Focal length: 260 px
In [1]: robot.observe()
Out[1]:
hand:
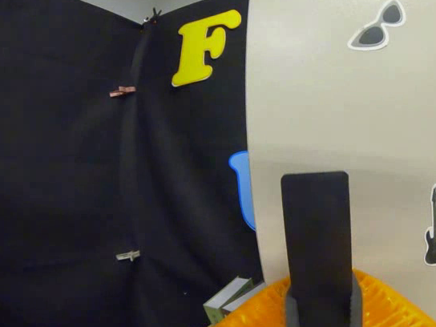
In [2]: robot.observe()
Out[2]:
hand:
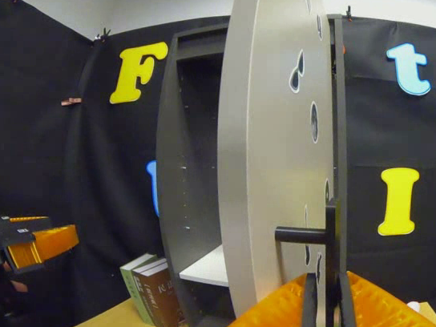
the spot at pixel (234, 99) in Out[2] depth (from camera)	13.1 centimeters
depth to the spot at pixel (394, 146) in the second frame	79.5 centimeters
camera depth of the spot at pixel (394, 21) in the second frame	79.8 centimeters
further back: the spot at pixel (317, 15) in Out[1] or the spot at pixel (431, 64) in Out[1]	the spot at pixel (317, 15) in Out[1]
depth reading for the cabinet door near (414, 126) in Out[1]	11.3 centimeters
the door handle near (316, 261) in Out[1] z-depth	10.6 centimeters
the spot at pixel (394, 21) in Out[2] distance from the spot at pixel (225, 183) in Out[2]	125.3 centimeters
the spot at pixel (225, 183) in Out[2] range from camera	13.3 centimeters
